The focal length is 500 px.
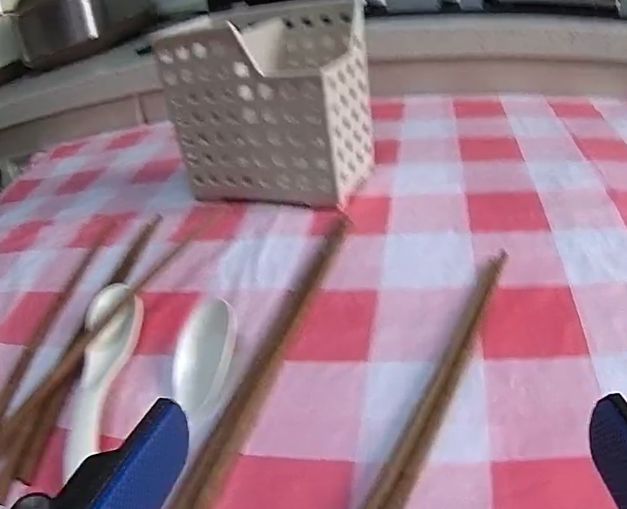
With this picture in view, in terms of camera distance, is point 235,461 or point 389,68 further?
point 389,68

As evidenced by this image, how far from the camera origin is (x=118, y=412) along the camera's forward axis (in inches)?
9.59

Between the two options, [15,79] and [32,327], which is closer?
[32,327]

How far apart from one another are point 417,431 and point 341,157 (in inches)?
8.58

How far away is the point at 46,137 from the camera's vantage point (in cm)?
71.4

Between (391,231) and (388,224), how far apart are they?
11mm

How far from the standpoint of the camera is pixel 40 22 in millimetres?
792

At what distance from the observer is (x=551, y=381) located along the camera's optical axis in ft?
0.694

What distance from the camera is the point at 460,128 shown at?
18.93 inches

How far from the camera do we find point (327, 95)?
323mm

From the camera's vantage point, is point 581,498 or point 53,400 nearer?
point 581,498

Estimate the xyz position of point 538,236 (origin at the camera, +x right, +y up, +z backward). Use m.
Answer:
(0.147, 0.012, -0.306)

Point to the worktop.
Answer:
[589, 218]

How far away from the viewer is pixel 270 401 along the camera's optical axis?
9.27 inches

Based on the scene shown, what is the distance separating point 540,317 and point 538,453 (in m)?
0.086

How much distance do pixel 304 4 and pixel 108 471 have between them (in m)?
0.370

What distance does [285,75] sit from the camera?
0.322 m

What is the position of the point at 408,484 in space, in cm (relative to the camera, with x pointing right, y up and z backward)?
(3.5, -9.1, -18.2)
